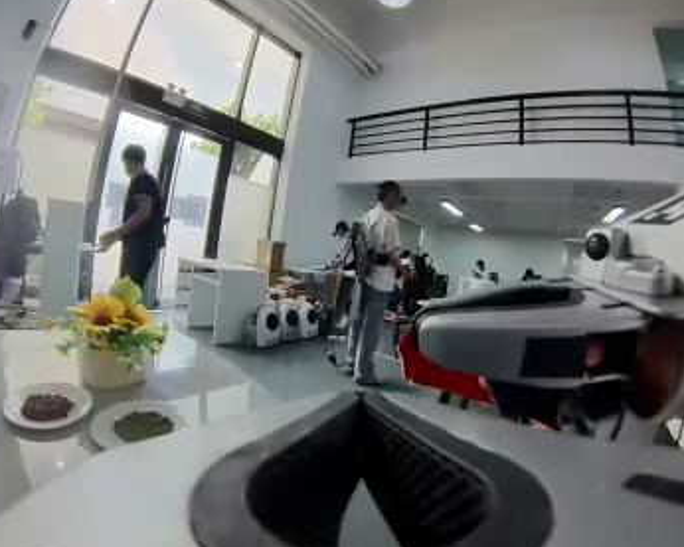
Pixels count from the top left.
Pixel <554, 89> — depth in metres?
3.20 meters
Pixel <459, 267> — depth in metres?
6.72 meters
Pixel <505, 131> — depth in metres?
3.73 meters
